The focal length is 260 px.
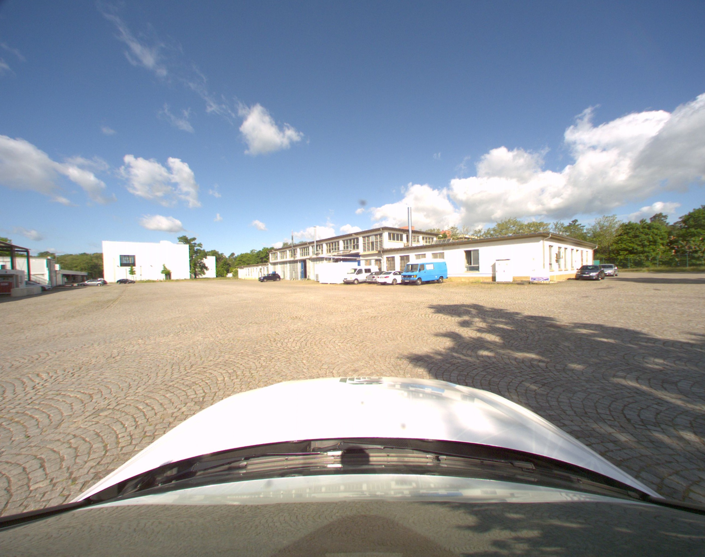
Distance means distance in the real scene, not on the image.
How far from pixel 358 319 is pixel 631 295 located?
13.6 meters

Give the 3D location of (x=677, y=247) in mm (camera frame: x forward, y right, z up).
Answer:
(51771, 62740, 5778)

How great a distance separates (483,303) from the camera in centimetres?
1193

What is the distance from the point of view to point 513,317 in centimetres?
879

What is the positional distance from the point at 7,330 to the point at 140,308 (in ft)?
15.0

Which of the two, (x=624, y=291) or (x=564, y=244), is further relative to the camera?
(x=564, y=244)

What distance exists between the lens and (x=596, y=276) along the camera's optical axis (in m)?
23.9

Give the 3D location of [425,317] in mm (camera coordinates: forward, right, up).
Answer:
(8929, 2293, -1361)

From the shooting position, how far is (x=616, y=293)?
13.8 m

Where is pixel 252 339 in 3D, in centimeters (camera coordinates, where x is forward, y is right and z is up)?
(609, -242, -142)

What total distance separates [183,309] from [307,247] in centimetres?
4157

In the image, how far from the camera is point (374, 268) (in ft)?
106

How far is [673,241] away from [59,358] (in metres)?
81.3

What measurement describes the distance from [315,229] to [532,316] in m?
43.2

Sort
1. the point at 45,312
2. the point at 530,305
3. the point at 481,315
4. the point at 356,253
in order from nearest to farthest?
the point at 481,315 < the point at 530,305 < the point at 45,312 < the point at 356,253

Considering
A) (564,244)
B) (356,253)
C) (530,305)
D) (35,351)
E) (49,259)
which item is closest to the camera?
(35,351)

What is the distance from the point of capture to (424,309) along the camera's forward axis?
34.4ft

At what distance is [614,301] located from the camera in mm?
10938

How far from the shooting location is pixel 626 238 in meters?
53.6

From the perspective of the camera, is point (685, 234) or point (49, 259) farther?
point (49, 259)

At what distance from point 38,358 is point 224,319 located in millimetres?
3999

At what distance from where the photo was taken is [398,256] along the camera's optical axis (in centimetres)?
3429

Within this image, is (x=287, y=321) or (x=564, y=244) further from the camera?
(x=564, y=244)
